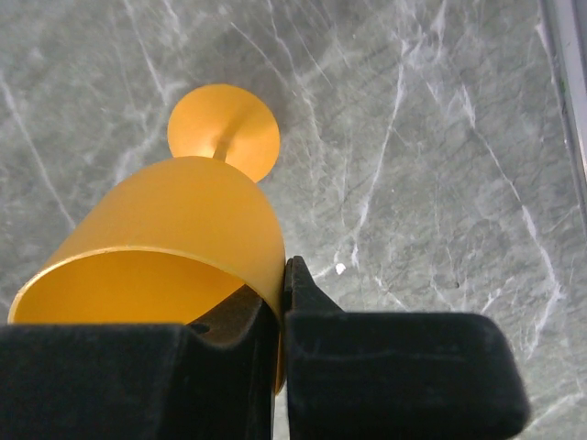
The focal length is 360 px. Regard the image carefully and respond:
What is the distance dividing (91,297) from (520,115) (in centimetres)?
28.8

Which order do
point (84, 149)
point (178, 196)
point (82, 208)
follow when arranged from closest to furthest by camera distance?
1. point (178, 196)
2. point (84, 149)
3. point (82, 208)

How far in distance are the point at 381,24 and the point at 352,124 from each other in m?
0.068

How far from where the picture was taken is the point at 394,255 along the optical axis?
30.7cm

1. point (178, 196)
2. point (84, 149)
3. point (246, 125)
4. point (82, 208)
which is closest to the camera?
point (178, 196)

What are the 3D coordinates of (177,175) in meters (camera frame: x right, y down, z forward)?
(-0.042, -0.014, 0.124)

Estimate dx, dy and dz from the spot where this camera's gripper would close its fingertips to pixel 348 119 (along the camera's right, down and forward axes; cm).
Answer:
(3.9, -8.9, 11.6)

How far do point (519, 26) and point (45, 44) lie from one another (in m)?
0.328

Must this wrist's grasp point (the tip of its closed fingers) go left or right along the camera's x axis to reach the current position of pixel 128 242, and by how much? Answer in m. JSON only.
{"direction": "left", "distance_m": 0.041}

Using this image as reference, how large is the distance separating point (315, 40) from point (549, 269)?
0.884ft

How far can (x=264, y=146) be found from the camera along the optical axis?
243mm

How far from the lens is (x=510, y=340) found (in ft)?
1.106

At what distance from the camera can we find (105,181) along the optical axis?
293 mm

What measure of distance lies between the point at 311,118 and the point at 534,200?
188mm

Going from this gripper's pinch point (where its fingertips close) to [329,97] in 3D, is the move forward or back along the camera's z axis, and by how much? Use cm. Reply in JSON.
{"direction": "forward", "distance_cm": 11.1}

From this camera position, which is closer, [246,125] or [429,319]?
[429,319]

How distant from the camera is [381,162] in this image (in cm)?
27.7

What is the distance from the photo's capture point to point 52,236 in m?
0.315

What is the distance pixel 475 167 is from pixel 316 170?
12.2 cm

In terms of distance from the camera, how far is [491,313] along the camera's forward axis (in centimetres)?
32.6

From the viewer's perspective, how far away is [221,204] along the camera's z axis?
118 mm

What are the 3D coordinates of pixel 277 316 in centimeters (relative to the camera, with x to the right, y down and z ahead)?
(-0.5, 2.3, 8.4)

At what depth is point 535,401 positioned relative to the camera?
0.366 m

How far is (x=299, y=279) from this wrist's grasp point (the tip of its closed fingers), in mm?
37

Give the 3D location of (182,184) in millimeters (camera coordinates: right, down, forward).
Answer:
(-39, -11, 120)

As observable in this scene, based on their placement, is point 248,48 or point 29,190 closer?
point 248,48

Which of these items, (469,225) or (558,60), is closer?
(558,60)
